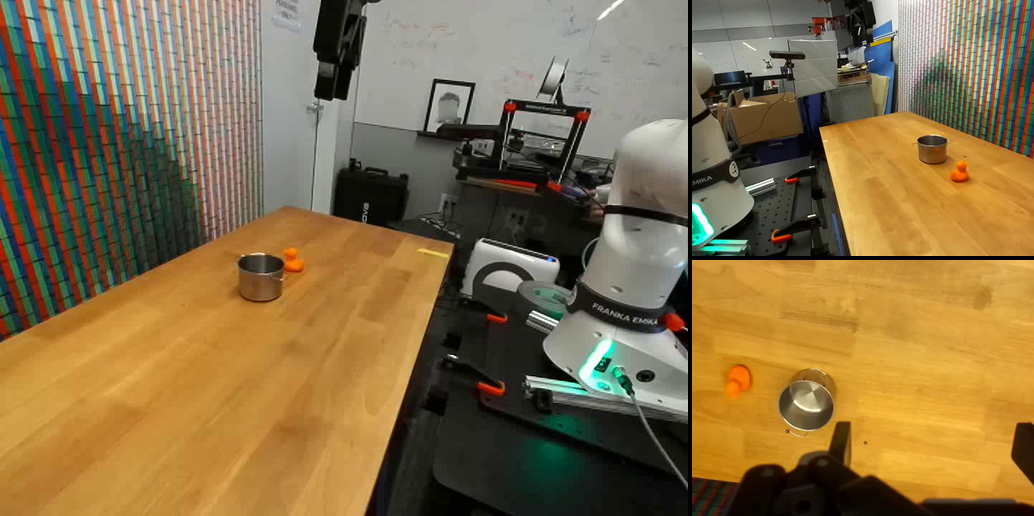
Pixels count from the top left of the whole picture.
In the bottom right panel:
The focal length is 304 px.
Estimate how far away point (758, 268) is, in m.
0.483
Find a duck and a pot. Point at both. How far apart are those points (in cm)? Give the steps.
Duck: at (739, 378), depth ≈ 53.2 cm
Pot: at (807, 405), depth ≈ 58.5 cm
Gap in the image plane ≈ 11.7 cm
Depth gap = 58.5 - 53.2 = 5.3 cm
Straight-line distance = √(gap in the image plane² + depth gap²) = √(11.7² + 5.3²) = 12.8 cm
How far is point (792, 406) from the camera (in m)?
0.569
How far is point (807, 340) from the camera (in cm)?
53.3
